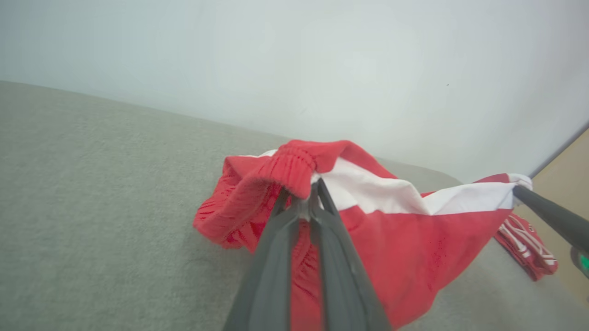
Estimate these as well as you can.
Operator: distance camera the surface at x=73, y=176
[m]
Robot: 0.194 m.
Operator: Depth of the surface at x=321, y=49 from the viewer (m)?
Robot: 0.507 m.
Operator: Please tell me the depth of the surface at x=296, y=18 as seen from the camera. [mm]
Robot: 456 mm.
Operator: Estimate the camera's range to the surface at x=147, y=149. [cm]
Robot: 25.6 cm.
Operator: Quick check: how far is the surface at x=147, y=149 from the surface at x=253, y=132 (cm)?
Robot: 17.5 cm.
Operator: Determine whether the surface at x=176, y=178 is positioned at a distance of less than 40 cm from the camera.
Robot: Yep.
